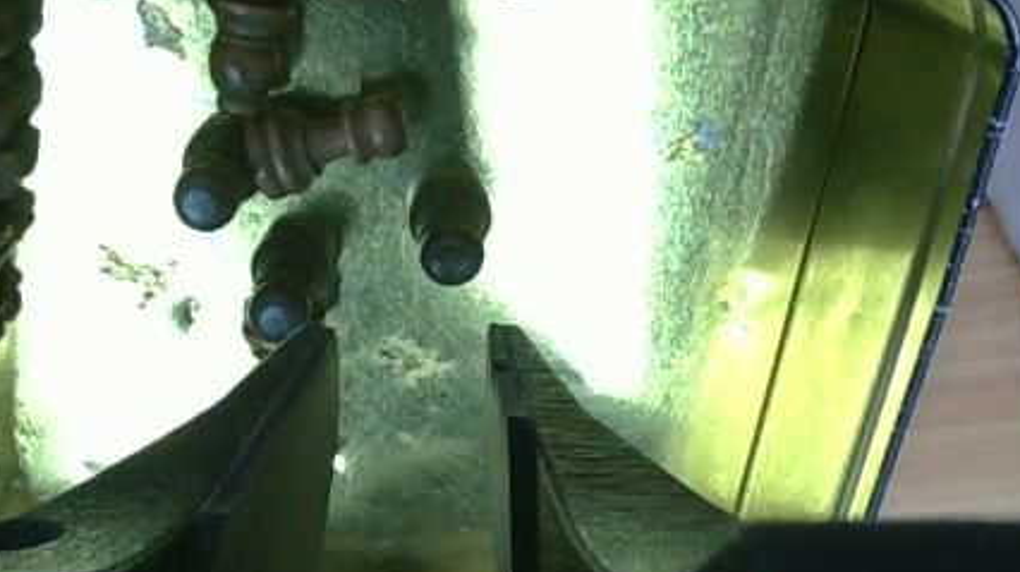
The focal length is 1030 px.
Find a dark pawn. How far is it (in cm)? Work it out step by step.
Position in the image: (448, 202)
Edge pixels: (410, 228), (489, 228)
Apparent span = 489 − 410 = 79 px
Actual span ≈ 1.5 cm
Distance from the camera = focal length × actual span ÷ apparent span = 1030 × 1.5 ÷ 79 = 19.6 cm
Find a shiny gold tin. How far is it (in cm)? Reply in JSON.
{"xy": [717, 116], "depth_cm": 19.7}
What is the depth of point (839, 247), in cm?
19.6
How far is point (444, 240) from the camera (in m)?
0.18
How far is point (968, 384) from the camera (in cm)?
22.6
